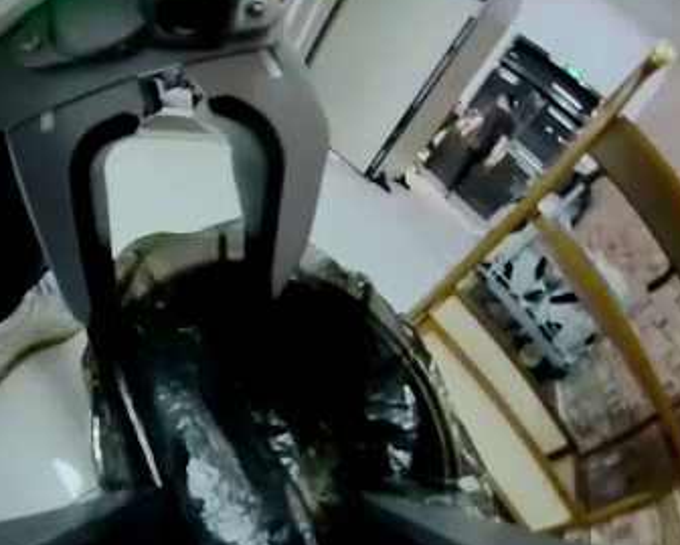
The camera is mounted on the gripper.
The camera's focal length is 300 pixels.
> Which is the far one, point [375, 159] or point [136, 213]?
point [375, 159]
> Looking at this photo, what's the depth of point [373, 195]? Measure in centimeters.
about 193 centimeters
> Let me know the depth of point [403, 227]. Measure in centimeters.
about 178 centimeters
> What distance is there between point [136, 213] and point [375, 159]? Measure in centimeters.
about 175 centimeters
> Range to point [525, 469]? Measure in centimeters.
about 57 centimeters
